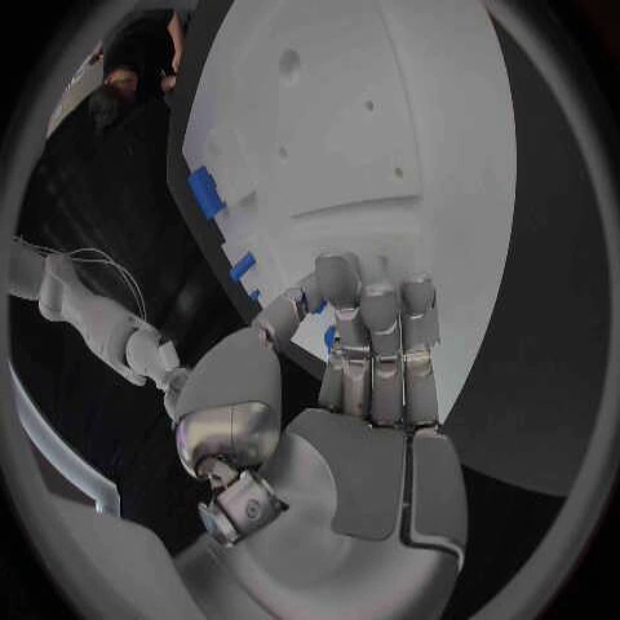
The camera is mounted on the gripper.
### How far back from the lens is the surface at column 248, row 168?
~0.147 metres.

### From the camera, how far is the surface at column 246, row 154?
~0.137 metres.

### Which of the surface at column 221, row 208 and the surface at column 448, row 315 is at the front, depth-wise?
The surface at column 448, row 315.

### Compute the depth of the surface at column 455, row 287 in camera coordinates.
~0.093 metres.

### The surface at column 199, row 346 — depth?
~1.095 metres.

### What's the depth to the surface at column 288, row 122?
~0.093 metres.

